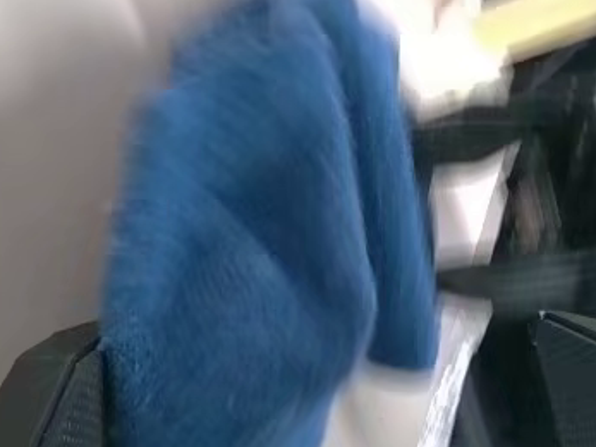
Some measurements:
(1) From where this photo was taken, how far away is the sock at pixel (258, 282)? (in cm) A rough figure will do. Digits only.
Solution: 10
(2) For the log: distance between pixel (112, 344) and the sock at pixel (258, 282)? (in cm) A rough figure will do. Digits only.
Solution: 3
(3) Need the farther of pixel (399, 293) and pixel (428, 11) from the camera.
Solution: pixel (428, 11)
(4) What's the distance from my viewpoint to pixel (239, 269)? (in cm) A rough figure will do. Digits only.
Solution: 10
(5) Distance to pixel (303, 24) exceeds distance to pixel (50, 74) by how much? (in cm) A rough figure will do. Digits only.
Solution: 3
